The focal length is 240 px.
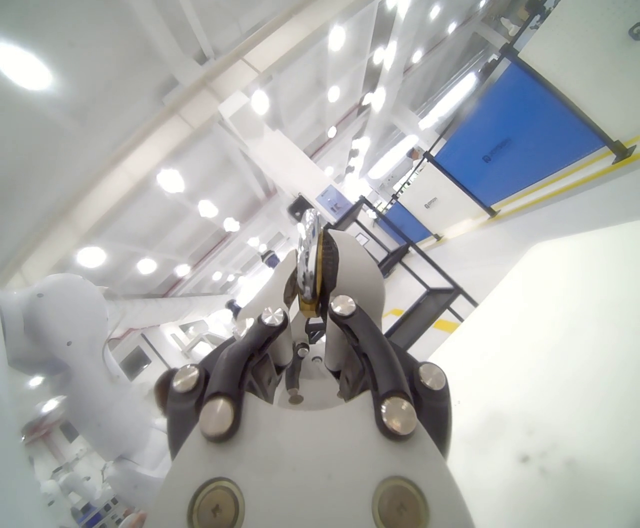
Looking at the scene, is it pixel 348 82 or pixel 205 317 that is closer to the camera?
pixel 348 82

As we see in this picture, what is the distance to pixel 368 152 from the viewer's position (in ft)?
18.224

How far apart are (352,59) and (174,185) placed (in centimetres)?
362.9

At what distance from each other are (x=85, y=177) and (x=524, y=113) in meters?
4.487

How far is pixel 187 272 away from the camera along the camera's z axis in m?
5.113

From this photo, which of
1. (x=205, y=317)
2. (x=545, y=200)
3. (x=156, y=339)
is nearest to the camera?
(x=545, y=200)

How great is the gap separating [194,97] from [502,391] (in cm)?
377.5

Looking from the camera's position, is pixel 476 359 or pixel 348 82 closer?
pixel 476 359

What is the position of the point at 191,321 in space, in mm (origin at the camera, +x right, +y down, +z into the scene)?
(-2920, 1595, 5514)

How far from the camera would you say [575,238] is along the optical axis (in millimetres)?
451

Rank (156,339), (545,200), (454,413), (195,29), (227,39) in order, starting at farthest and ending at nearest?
(156,339), (227,39), (195,29), (545,200), (454,413)

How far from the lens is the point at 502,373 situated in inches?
13.82

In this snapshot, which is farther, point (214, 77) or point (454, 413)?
point (214, 77)

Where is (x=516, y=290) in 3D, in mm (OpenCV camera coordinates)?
(416, 78, 485)

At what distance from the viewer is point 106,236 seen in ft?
10.848

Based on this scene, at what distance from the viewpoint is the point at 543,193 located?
6.853 feet

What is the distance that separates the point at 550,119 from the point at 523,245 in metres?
0.980

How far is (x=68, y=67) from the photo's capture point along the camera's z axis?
6.150ft

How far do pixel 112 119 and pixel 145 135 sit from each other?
369 millimetres

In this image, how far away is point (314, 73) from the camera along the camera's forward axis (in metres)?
3.820

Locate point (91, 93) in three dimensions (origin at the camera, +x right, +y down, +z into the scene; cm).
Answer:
(-222.2, -156.9, 216.7)

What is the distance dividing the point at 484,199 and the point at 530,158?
810 millimetres

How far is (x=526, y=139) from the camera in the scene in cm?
194.8
